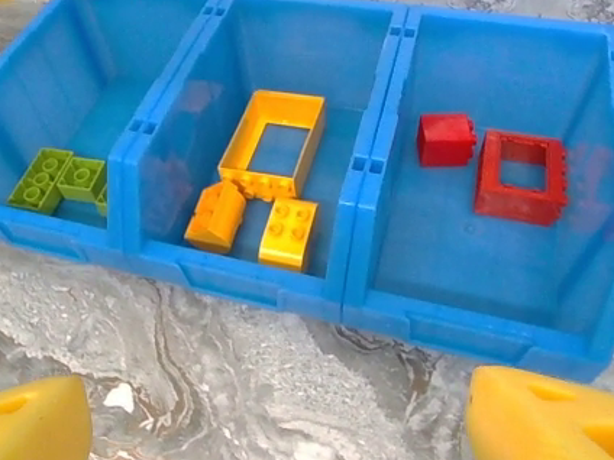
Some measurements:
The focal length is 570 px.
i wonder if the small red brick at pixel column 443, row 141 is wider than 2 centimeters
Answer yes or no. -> yes
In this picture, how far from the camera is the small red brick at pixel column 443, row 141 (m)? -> It's roughly 0.455 meters from the lens.
